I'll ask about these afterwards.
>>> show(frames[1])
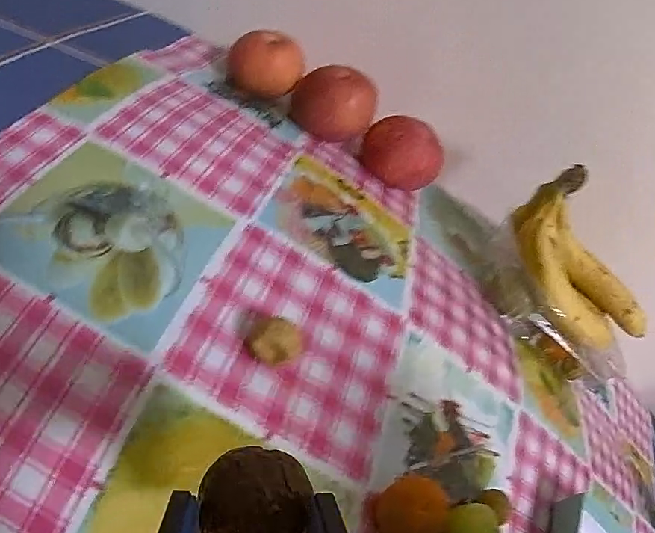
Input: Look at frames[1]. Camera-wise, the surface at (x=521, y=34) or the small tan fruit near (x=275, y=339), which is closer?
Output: The small tan fruit near (x=275, y=339)
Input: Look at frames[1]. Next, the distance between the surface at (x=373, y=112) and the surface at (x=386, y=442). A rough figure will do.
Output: 301mm
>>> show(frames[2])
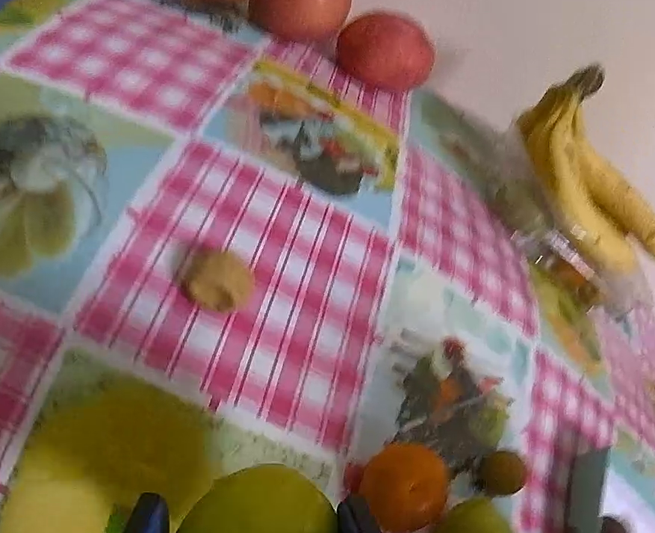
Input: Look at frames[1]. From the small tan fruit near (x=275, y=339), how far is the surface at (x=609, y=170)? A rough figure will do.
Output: 457mm
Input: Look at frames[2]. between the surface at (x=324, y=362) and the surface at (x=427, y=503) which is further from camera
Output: The surface at (x=324, y=362)
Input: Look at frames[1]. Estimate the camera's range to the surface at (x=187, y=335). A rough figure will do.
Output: 213mm
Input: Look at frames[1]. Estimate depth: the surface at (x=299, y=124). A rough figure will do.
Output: 419mm
